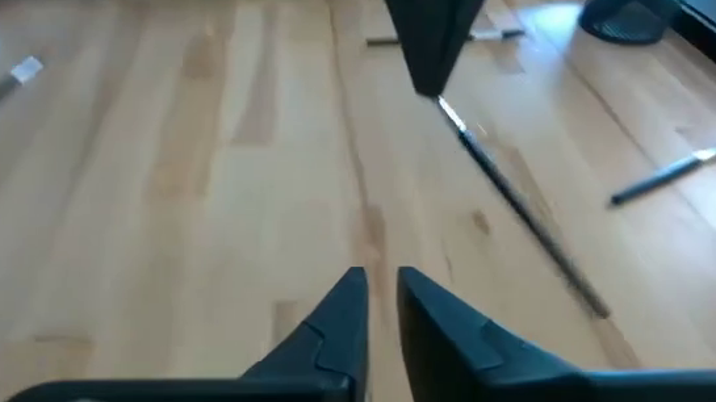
Question: Are my finger tips less than 14 cm off from the dark handle near (687,164)?
(A) Yes (B) No
Answer: (B) No

